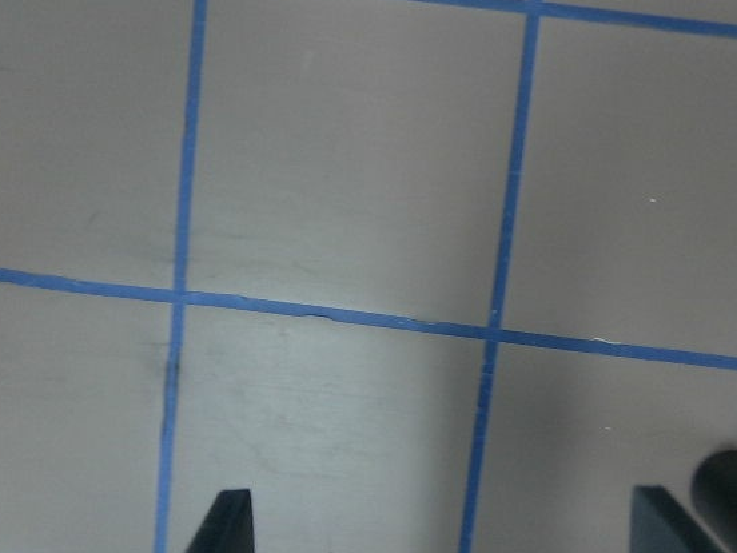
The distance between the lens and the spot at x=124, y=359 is 48.7 cm.
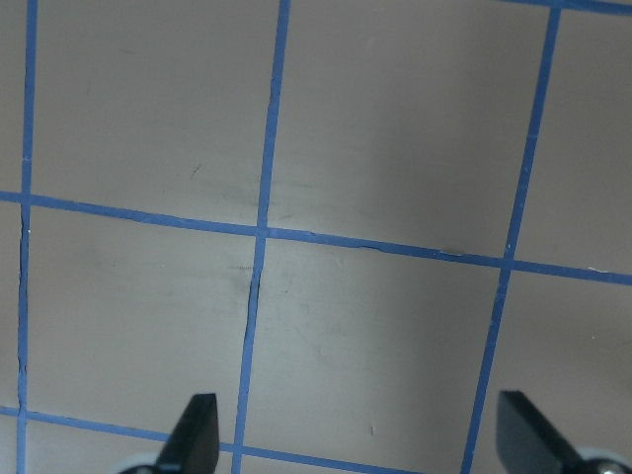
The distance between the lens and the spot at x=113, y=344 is 48.0 cm.
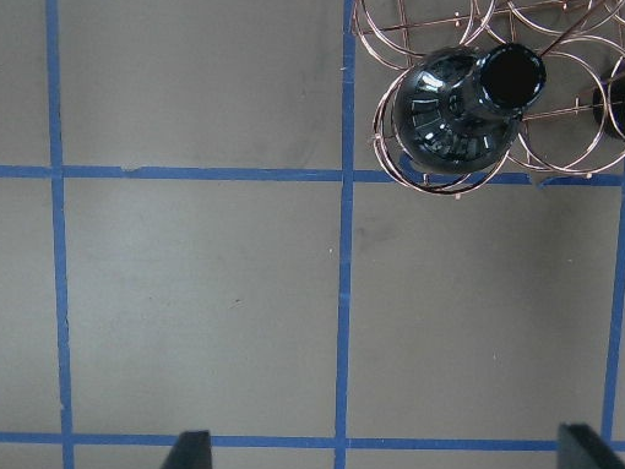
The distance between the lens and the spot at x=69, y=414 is 52.0 cm.
